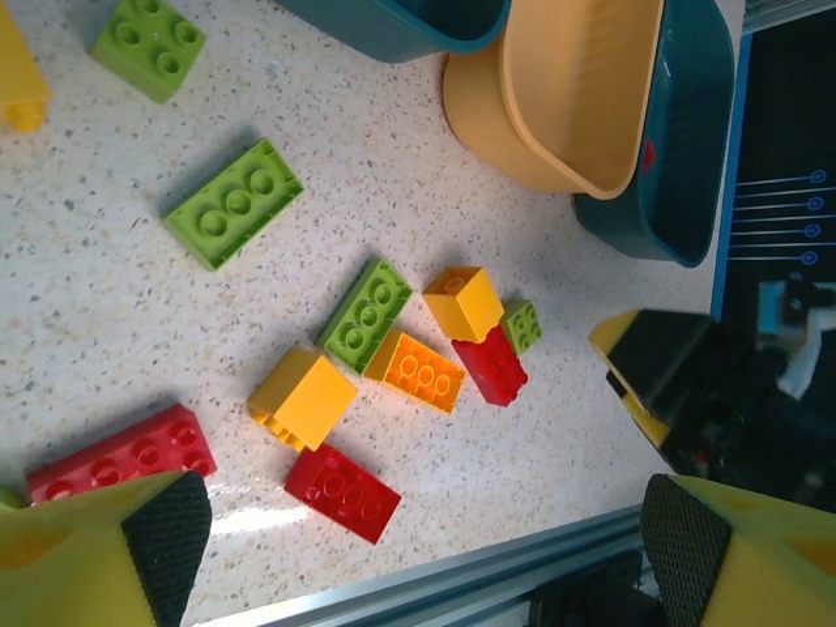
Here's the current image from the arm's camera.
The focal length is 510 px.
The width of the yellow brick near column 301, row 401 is 0.04 m.
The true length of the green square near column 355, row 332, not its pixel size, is 0.06 m.
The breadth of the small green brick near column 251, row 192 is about 0.03 m.
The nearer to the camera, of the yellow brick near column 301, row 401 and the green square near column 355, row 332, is the yellow brick.
